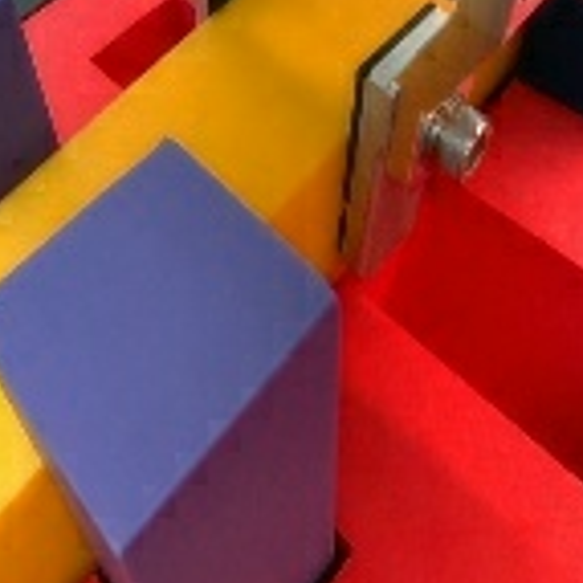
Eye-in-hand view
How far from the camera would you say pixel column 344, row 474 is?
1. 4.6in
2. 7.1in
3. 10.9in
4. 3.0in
1
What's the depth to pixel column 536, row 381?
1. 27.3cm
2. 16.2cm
2
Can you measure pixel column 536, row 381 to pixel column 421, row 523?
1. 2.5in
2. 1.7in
1
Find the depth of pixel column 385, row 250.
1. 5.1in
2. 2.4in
1
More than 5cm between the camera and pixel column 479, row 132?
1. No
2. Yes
2
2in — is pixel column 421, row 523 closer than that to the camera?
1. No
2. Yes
1
